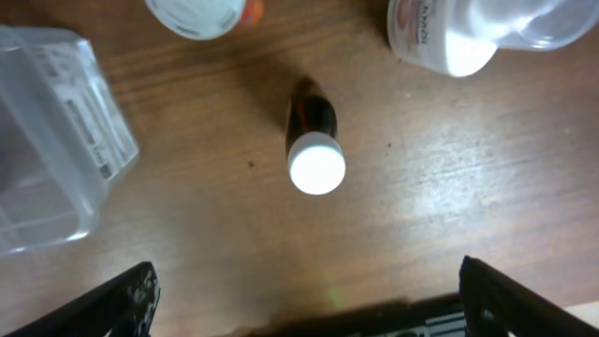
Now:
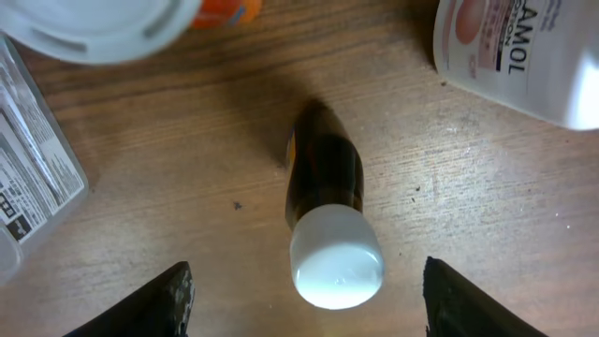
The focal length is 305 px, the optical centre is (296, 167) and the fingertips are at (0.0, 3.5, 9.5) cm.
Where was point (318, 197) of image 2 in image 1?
[305, 130]
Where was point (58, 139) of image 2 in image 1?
[121, 115]
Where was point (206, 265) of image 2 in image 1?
[226, 215]
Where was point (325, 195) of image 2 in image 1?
[309, 129]
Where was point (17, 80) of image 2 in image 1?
[96, 72]
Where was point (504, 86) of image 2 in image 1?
[422, 54]
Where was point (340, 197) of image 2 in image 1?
[318, 128]
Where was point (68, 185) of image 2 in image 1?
[129, 149]
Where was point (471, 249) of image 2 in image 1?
[437, 195]
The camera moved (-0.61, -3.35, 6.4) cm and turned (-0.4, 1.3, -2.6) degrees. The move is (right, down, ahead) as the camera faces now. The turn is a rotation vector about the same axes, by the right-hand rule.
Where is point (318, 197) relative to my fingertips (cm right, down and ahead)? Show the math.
In image 1: (305, 130)
Lens distortion: small
With the camera's turn undone = (305, 130) rotated by (0.4, -1.3, 2.6) degrees = (300, 128)
Parallax in y = 128 - 197 = -69 px
Pixels from centre = 128 - 167 = -39 px
Depth = (focal length * move down - pixels from centre * move ahead) / parallax = (305 * (-3.35) - (-39) * 6.4) / (-69) = (-1021.75 - (-249.6)) / (-69) = -772.15 / (-69) = 11.2 cm
Right of the camera = (x - centre x) * depth / focal length = (318 - 296) * 11.2 / 305 = 0.8 cm
Down from the camera = (y - centre y) * depth / focal length = (197 - 167) * 11.2 / 305 = 1.1 cm
From the fingertips = (right, down, depth) - fingertips = (0.8, 1.1, 11.2) - (0.0, 3.5, 9.5) = (0.8, -2.4, 1.7) cm
Between the fingers? no
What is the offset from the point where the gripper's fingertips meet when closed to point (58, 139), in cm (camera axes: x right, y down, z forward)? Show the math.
In image 1: (121, 115)
Lens distortion: small
With the camera's turn undone = (121, 115) rotated by (0.4, -1.3, 2.6) degrees = (114, 104)
Parallax in x = 114 - 58 = 56 px
Pixels from centre = 114 - 296 = -182 px
Depth = (focal length * move right - pixels from centre * move ahead) / parallax = (305 * (-0.61) - (-182) * 6.4) / 56 = (-186.05 - (-1164.8)) / 56 = 978.75 / 56 = 17.5 cm
Right of the camera: about -13.9 cm
Down from the camera: about -1.6 cm
From the fingertips = (right, down, depth) - fingertips = (-13.9, -1.6, 17.5) - (0.0, 3.5, 9.5) = (-13.9, -5.1, 8.0) cm
Between the fingers? no
